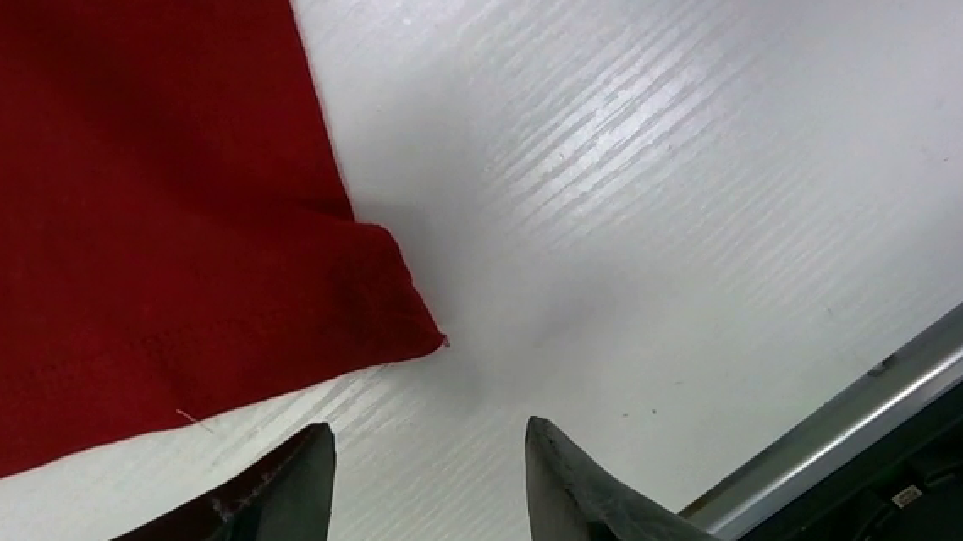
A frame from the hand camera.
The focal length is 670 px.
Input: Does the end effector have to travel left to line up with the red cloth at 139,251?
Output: Yes.
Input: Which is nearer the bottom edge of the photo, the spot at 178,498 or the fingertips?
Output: The spot at 178,498 is closer to the bottom edge than the fingertips.
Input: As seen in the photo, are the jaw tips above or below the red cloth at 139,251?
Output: In the photo, the jaw tips are below the red cloth at 139,251.
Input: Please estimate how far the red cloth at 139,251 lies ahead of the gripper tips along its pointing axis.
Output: Around 35 mm to go.
